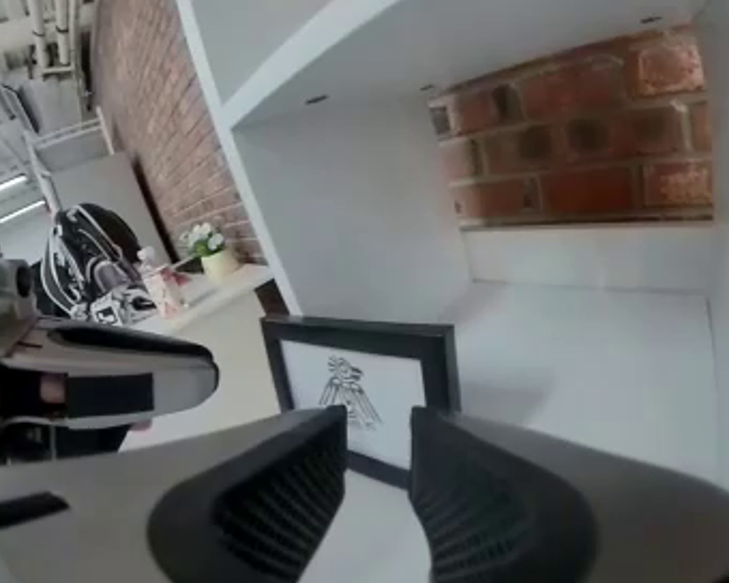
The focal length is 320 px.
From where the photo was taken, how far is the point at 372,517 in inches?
7.54

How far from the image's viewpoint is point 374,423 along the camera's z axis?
0.208 m

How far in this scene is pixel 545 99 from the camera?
11.70 inches

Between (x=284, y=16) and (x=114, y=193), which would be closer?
(x=284, y=16)

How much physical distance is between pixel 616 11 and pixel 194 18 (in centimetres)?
25.3

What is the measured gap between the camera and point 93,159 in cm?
202.1

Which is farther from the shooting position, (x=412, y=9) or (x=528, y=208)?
(x=528, y=208)

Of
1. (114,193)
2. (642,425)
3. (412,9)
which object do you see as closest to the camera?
(412,9)

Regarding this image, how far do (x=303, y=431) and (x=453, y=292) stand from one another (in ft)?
1.004

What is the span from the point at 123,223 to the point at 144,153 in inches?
32.85

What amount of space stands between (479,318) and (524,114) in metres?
0.246

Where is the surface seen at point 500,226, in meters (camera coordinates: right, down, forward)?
(0.190, -0.088, 0.423)

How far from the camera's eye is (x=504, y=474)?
0.229ft

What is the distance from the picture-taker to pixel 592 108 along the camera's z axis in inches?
10.58

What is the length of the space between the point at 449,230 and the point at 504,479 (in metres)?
0.315

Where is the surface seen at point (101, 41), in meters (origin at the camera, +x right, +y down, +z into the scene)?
(-1.825, -1.617, 1.449)

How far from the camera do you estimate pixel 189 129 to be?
0.976 m

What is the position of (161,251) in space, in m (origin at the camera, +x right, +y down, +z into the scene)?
(-1.319, -0.227, 1.909)

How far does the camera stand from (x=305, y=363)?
0.763ft

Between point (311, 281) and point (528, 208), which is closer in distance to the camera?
point (311, 281)

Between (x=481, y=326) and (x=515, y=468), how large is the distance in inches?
10.07

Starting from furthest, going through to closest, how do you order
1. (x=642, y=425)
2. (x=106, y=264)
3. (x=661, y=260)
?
(x=106, y=264) → (x=661, y=260) → (x=642, y=425)

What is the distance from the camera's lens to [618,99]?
9.69 inches
